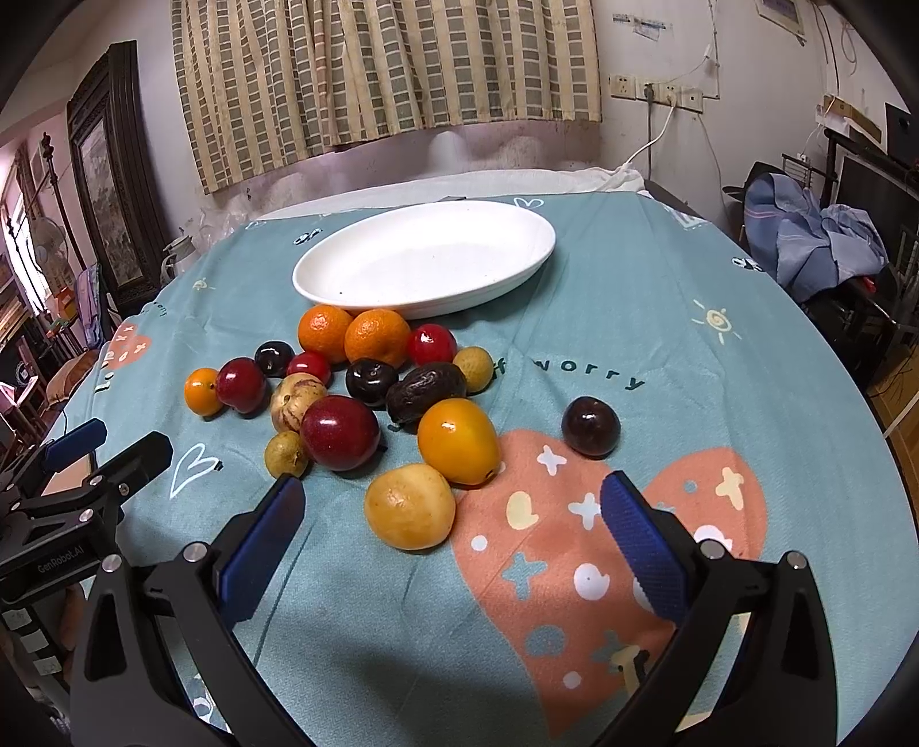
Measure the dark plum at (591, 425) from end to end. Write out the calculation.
Actual span ≈ 2.8 cm
Endpoints: (578, 453), (604, 401)
Apparent span = sqrt((604 - 578)^2 + (453 - 401)^2) = 58 px
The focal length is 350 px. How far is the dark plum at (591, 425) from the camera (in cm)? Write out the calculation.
Distance from the camera = focal length * actual span / apparent span = 350 * 2.8 / 58 = 16.9 cm
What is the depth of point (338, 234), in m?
0.383
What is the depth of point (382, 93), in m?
0.757
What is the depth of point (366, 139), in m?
0.840
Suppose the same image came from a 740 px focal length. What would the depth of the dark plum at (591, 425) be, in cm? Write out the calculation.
Distance from the camera = focal length * actual span / apparent span = 740 * 2.8 / 58 = 35.7 cm
